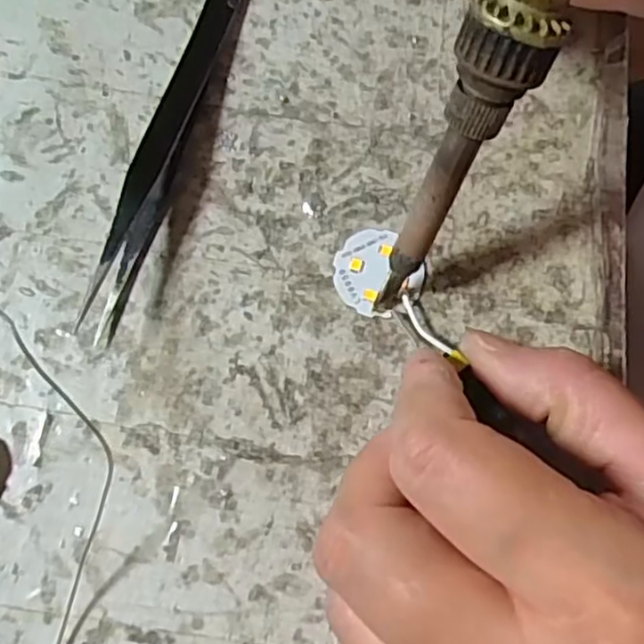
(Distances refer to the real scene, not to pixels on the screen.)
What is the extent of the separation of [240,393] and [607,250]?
10.7cm

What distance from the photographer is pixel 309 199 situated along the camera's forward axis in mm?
190

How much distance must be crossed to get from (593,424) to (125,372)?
0.373 feet

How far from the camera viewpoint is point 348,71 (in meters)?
0.196

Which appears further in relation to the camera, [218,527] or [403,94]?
[403,94]

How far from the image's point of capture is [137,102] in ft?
0.638

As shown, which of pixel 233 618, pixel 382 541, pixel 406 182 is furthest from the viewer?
pixel 406 182

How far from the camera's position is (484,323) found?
7.27 inches

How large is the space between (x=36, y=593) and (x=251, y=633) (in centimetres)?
5.2

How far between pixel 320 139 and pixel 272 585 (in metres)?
0.118

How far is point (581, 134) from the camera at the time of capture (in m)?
0.195

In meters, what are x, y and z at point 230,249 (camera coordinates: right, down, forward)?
(-0.025, -0.020, 0.187)

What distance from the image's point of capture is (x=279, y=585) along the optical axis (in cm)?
17.2

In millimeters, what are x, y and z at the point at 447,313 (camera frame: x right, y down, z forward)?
(34, -2, 185)

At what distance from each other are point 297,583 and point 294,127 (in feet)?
0.395

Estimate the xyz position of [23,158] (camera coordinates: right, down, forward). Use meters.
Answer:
(-0.084, -0.046, 0.190)

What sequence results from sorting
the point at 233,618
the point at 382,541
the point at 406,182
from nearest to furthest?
the point at 382,541 < the point at 233,618 < the point at 406,182

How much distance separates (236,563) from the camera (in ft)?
0.568

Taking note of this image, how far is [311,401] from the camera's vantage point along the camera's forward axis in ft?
0.590

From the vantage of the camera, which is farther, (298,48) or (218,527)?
(298,48)

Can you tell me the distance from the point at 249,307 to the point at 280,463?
0.134ft

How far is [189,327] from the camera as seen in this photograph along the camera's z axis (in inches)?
7.19

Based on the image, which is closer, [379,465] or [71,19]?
[379,465]
